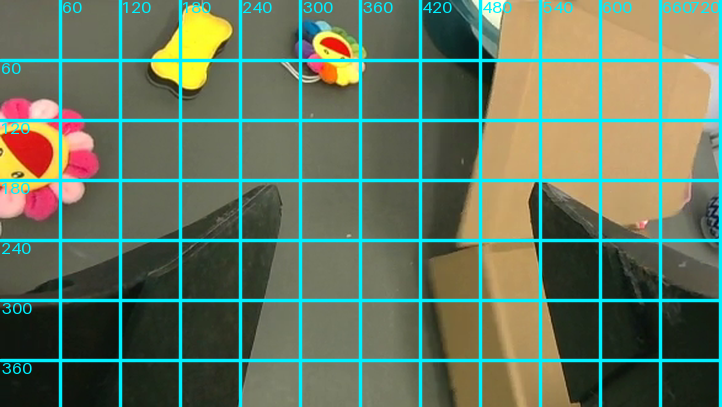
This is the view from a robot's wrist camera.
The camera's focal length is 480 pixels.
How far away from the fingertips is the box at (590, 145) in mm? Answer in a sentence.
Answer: The gap from the gripper tips to the box at (590, 145) is around 284 millimetres.
